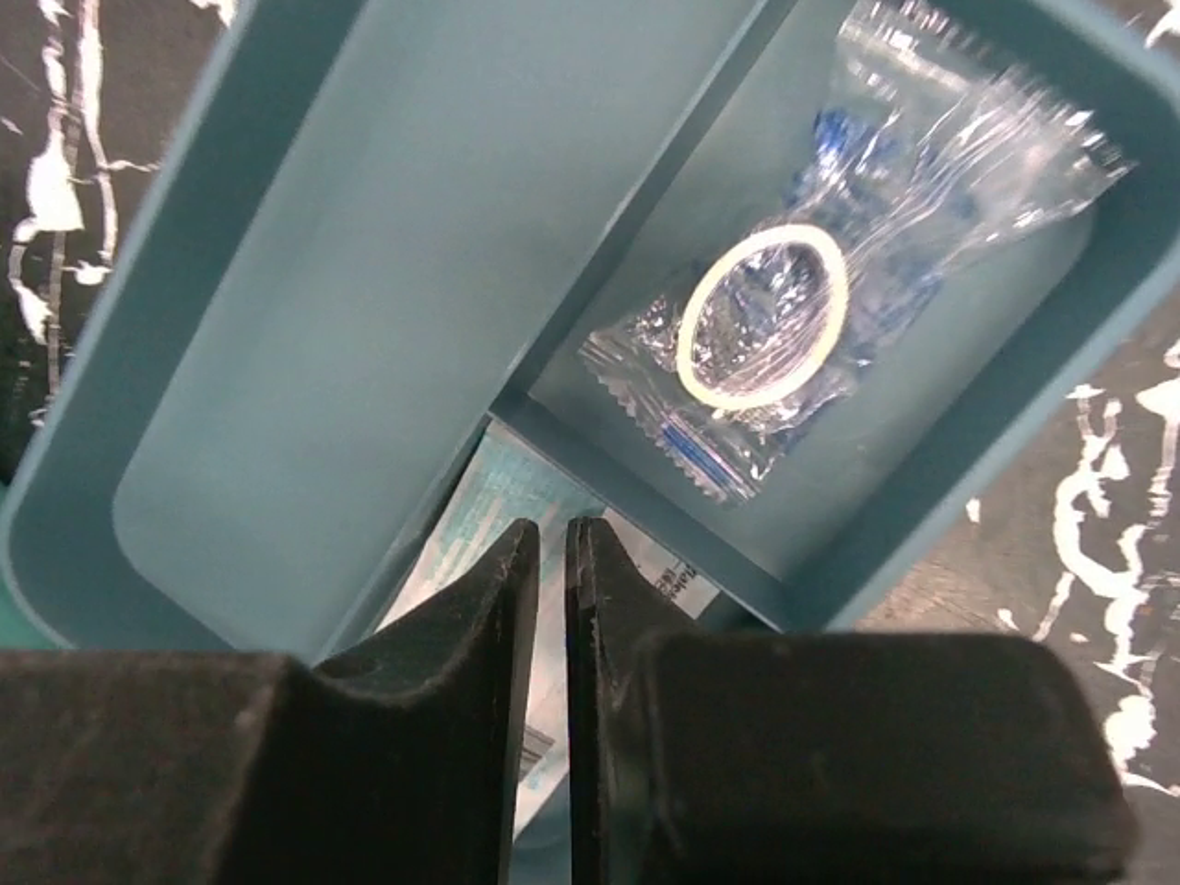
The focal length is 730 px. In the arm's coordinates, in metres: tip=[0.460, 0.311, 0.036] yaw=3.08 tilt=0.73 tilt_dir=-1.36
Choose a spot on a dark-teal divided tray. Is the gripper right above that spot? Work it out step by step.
Dark-teal divided tray: at (369, 277)
Going straight down, the gripper lands at: (567, 513)
Offset right in the picture ≈ -0.045 m
Offset up in the picture ≈ 0.051 m
Picture right, in the arm's axes = (cos(yaw), sin(yaw)) = (cos(3.08), sin(3.08)) = (-0.998, 0.062)
Picture up, in the arm's axes = (-sin(yaw), cos(yaw)) = (-0.062, -0.998)
Move = offset right * picture right + offset up * picture up = -0.045 * (-0.998, 0.062) + 0.051 * (-0.062, -0.998) = (0.042, -0.054) m
Goal = tip + move = (0.460, 0.311) + (0.042, -0.054) = (0.502, 0.257) m
Length of the move = sqrt(0.042^2 + (-0.054)^2) = 0.068 m
Lined up (within 0.02 m)? 0.068 >= 0.02, so no
